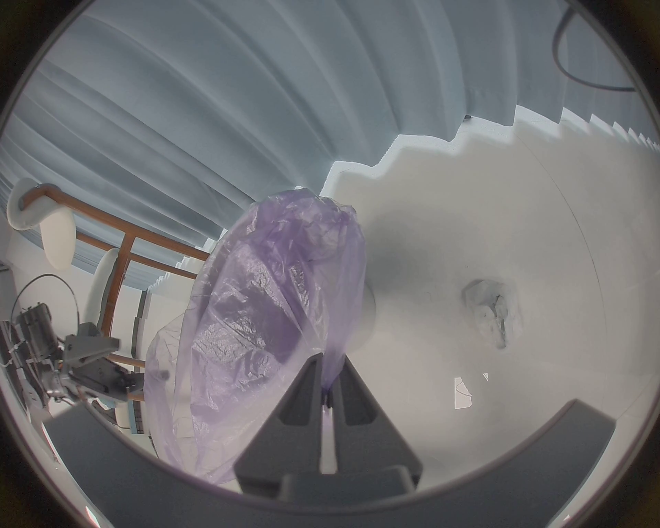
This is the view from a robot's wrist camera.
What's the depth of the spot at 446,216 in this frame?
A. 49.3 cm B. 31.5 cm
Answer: B
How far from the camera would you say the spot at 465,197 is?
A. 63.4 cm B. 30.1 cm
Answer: B
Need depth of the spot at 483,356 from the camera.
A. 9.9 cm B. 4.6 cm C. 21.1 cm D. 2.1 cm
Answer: C
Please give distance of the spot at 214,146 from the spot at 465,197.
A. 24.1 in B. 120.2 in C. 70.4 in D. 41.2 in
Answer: A
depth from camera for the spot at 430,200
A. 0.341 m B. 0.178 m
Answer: A
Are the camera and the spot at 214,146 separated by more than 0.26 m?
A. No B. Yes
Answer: B
